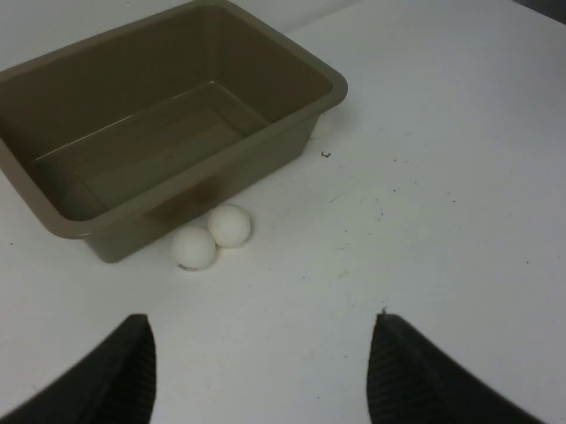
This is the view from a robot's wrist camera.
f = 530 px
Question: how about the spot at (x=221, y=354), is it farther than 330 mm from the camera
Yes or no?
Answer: Yes

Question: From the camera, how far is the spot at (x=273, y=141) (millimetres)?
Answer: 468 mm

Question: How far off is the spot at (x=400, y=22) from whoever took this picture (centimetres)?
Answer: 78.4 cm

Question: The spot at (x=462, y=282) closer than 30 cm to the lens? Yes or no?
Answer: No

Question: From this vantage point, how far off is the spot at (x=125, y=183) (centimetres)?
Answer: 53.5 cm

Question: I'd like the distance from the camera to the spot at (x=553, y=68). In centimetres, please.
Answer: 73.6 cm

